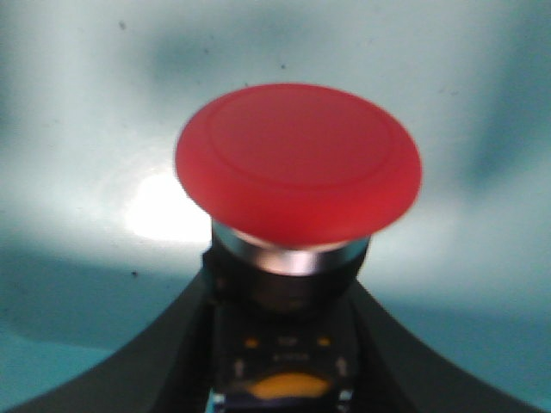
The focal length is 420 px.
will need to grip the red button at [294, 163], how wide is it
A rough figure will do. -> About 4 centimetres.
